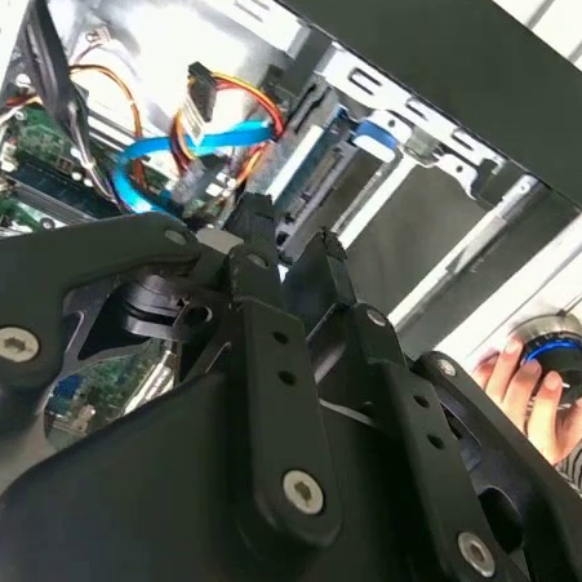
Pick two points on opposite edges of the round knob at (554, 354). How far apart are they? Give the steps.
True size ≈ 8.2 cm
Edges: (544, 315), (569, 407)
Apparent size = √((569 - 544)² + (407 - 315)²) = 95 px
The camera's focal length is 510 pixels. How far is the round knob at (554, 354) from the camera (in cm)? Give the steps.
Depth = focal length · true size / apparent size = 510 · 8.2 / 95 = 44.0 cm
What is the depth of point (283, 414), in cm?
7.3
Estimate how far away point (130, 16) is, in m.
0.324
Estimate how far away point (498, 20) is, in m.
0.165
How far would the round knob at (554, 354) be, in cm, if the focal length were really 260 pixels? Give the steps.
Depth = focal length · true size / apparent size = 260 · 8.2 / 95 = 22.4 cm
